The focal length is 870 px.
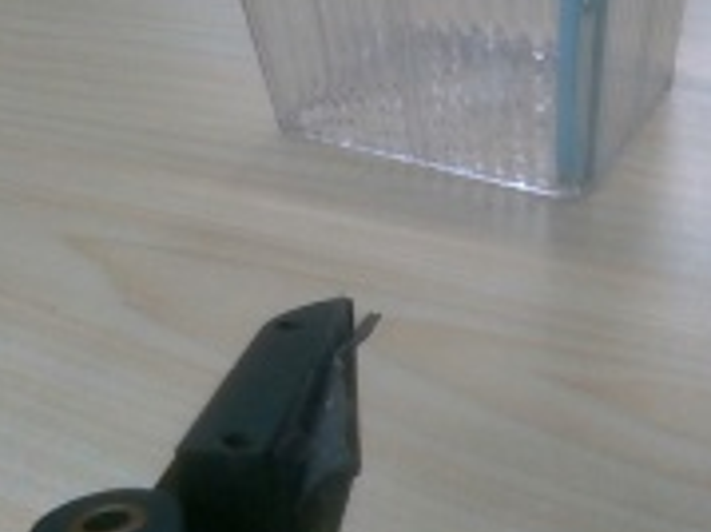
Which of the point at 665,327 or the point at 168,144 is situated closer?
the point at 665,327

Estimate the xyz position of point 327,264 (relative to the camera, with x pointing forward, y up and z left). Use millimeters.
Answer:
(217, 0, 6)

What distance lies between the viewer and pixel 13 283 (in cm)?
22.9

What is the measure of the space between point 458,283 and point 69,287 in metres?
0.096

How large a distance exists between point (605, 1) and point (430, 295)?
0.077 metres

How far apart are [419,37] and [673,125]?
8.1 cm

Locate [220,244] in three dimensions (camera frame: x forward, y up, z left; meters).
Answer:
(0.229, 0.005, 0.033)

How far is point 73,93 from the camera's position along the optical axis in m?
0.306

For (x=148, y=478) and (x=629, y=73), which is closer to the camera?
(x=148, y=478)

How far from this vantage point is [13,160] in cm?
27.7

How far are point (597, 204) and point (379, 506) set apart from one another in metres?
0.104

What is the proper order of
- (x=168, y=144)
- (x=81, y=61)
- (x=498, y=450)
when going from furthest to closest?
1. (x=81, y=61)
2. (x=168, y=144)
3. (x=498, y=450)

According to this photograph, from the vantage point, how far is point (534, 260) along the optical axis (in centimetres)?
20.6

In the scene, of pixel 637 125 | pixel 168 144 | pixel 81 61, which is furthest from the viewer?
pixel 81 61

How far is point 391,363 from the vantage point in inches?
7.36

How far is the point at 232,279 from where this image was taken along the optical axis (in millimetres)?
217

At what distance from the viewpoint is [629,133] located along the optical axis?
231mm

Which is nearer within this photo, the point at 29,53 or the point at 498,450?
the point at 498,450

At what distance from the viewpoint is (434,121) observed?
9.23 inches

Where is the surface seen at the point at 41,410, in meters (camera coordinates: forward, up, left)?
(0.192, -0.031, 0.065)

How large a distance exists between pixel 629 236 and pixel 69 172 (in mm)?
162

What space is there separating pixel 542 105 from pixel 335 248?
0.062 metres

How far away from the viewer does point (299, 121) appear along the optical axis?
0.870 ft
